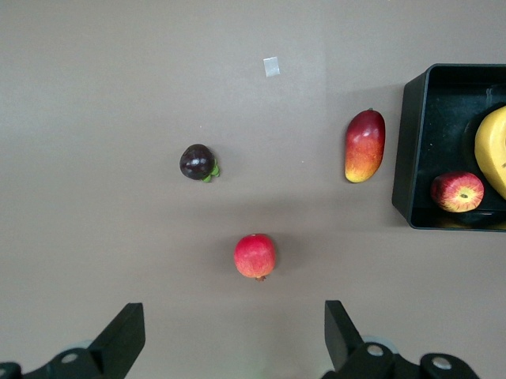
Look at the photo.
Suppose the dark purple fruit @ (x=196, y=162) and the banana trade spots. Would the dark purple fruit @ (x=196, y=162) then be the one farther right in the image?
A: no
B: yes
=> B
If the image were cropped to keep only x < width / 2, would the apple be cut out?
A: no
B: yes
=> B
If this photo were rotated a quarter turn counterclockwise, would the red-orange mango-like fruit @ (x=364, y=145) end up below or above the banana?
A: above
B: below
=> B
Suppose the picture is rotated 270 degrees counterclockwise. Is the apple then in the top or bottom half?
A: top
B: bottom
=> B
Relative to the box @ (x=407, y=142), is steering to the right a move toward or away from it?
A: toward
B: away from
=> A
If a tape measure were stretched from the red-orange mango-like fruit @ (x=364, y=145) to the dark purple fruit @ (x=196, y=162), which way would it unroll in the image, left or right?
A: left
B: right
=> A
